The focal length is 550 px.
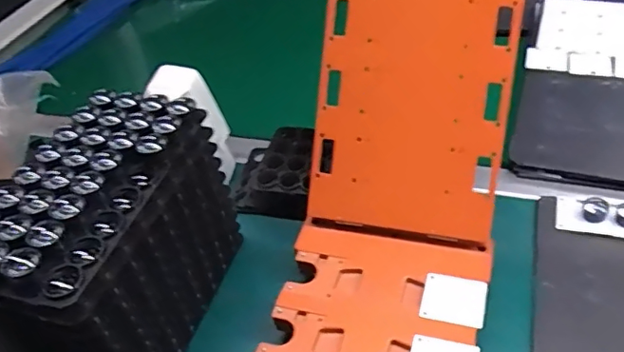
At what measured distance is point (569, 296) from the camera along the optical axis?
44.1 cm

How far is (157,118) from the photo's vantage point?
16.79 inches

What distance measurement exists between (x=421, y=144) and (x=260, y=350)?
0.21 m

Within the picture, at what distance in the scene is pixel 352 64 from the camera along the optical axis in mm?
479

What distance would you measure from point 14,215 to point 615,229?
0.49 m

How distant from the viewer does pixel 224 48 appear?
1.11m

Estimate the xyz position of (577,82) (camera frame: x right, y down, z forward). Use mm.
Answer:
(320, -112, 656)

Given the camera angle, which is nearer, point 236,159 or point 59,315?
point 59,315

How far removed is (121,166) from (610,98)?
53.6 cm

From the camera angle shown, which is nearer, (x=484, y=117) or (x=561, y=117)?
(x=484, y=117)

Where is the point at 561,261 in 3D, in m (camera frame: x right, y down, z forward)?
(0.219, 0.074, 0.470)

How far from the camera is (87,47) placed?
0.89 meters

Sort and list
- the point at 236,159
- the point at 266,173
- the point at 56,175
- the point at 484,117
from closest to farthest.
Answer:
1. the point at 56,175
2. the point at 484,117
3. the point at 266,173
4. the point at 236,159

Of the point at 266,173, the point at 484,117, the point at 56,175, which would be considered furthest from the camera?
the point at 266,173

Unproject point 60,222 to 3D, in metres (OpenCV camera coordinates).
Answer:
(-0.159, 0.029, 0.352)

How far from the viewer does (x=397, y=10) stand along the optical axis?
1.524 ft

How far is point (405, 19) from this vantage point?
46.2 cm

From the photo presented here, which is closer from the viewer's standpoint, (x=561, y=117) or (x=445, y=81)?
(x=445, y=81)

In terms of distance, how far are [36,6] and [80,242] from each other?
0.76 metres

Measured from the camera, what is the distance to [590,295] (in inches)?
17.40

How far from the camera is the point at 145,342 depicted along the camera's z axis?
0.41m

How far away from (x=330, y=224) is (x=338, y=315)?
9.1 centimetres

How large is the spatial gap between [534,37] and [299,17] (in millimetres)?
499
